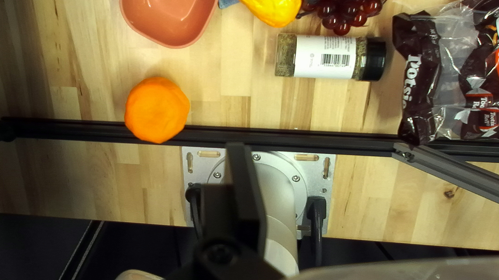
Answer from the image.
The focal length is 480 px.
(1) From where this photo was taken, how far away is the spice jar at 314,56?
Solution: 18.6 in or so.
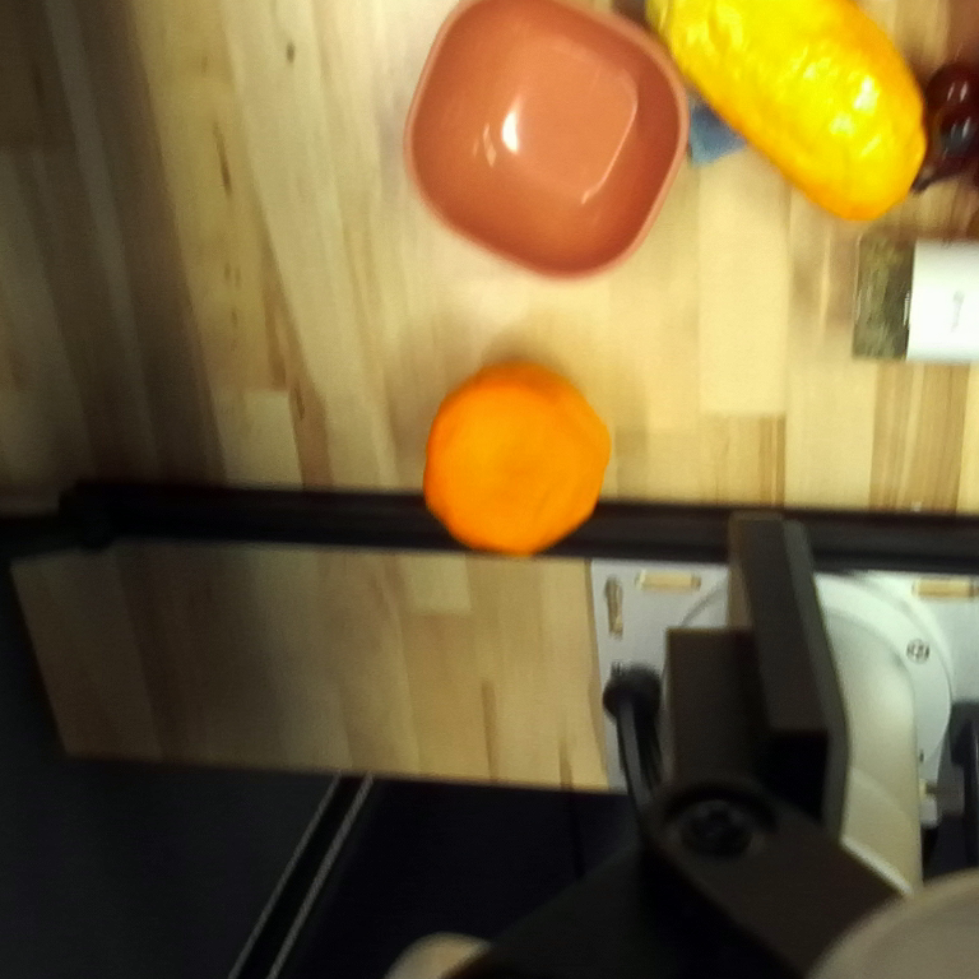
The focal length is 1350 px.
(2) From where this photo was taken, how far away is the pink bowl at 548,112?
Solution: 19.3 in or so.
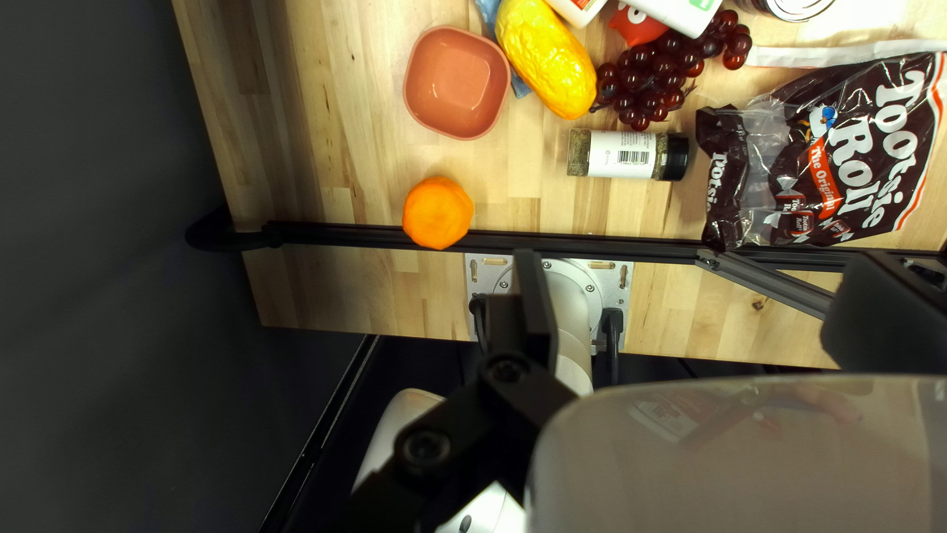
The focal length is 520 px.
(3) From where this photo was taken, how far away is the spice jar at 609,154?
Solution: 18.6 in or so.
